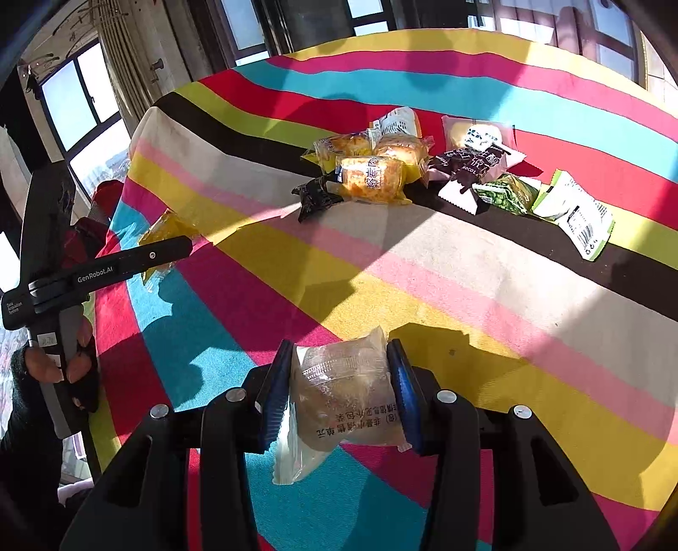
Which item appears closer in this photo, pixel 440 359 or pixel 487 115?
pixel 440 359

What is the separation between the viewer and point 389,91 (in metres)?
0.282

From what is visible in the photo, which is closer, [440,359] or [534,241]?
[440,359]

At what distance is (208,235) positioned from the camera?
0.798 feet

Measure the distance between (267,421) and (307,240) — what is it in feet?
0.503

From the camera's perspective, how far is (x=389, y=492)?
8.4cm

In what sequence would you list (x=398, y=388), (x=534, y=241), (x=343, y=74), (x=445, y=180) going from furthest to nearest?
(x=343, y=74), (x=445, y=180), (x=534, y=241), (x=398, y=388)

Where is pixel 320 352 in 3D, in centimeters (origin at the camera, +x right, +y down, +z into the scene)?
(-0.9, 3.0, 10.6)

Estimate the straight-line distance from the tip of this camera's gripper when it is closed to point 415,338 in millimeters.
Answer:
38

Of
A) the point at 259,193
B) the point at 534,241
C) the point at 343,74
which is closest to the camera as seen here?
the point at 534,241

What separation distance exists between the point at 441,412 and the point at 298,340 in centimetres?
9.6

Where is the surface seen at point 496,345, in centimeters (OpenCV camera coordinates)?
(8.1, 3.4, 11.7)

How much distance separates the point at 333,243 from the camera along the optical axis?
19.3cm

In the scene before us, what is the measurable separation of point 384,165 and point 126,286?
0.301m

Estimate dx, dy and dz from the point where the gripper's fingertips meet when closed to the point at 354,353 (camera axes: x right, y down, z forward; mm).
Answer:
(4, -7, -26)

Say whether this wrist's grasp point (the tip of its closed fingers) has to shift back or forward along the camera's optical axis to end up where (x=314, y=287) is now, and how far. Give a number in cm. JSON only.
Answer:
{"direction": "forward", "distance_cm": 3.9}

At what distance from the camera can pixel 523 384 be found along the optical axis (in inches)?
3.91

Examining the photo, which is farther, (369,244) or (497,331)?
(369,244)

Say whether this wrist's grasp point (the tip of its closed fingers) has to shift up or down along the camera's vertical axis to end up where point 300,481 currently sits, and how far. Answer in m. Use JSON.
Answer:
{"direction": "down", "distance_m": 0.056}

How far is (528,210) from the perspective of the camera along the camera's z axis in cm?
16.3

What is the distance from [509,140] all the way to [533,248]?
0.132 m

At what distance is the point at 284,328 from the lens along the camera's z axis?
0.152 meters

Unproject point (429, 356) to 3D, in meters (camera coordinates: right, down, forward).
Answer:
(0.045, 0.038, 0.123)

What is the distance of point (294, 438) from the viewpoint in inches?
3.44

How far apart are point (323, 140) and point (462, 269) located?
196mm

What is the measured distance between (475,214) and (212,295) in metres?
0.215

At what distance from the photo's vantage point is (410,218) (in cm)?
19.6
